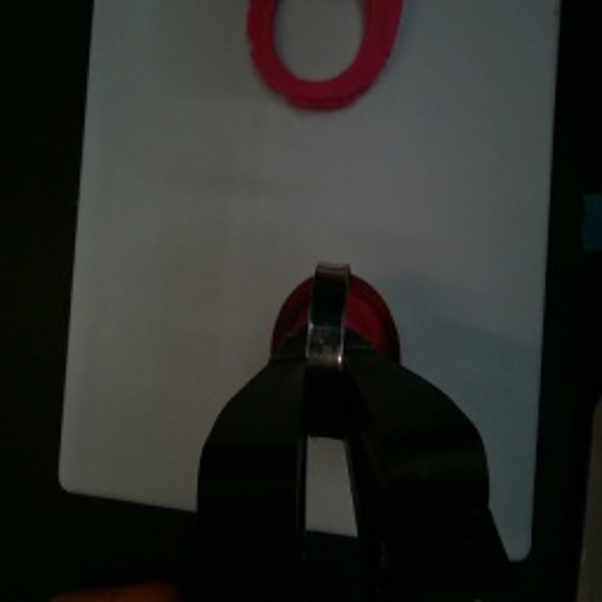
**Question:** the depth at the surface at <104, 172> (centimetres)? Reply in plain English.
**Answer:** The range from the camera to the surface at <104, 172> is 22.6 centimetres.

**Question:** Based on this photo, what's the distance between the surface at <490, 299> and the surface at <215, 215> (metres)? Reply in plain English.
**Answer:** The straight-line distance between the surface at <490, 299> and the surface at <215, 215> is 0.164 metres.

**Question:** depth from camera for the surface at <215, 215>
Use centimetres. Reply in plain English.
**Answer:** Measured from the camera, the surface at <215, 215> is 22.0 centimetres away.

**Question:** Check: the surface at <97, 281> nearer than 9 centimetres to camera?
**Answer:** no

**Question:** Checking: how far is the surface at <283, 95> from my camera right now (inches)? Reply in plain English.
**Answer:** The surface at <283, 95> has a depth from the camera of 8.6 inches.

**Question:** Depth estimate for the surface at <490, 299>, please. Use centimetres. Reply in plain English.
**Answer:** From the viewpoint of this photo, the surface at <490, 299> is 20.9 centimetres away.

